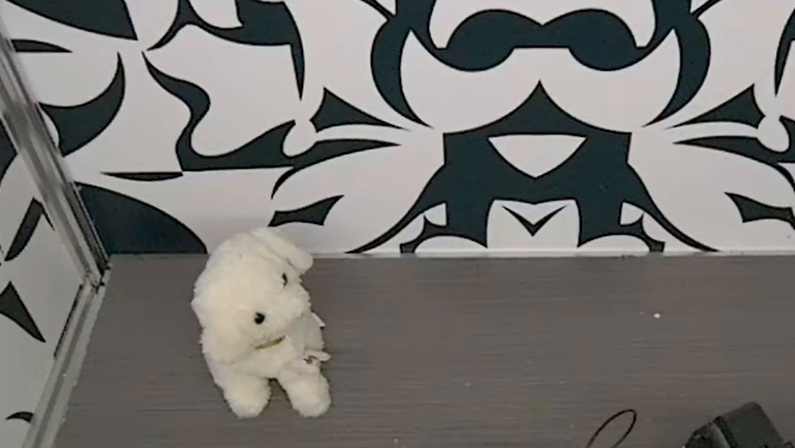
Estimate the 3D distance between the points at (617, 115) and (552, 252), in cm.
21.9
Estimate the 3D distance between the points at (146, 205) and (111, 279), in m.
0.115
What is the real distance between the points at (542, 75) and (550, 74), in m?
0.012
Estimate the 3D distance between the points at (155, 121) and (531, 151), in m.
0.453
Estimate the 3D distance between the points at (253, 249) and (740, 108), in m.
0.590
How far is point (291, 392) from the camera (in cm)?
106.1
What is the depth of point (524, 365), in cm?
112.8
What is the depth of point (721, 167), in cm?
117.0
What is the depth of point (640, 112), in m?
1.112
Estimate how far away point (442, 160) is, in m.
1.162
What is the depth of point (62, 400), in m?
1.125
